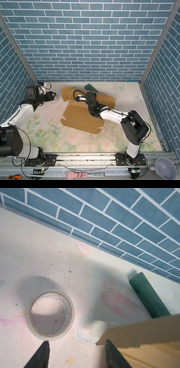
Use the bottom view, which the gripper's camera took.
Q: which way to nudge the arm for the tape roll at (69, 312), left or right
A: Easy: left.
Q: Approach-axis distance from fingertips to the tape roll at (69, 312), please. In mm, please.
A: About 109 mm, forward only.
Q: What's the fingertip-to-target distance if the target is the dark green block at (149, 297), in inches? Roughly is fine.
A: Estimated at 15 in.
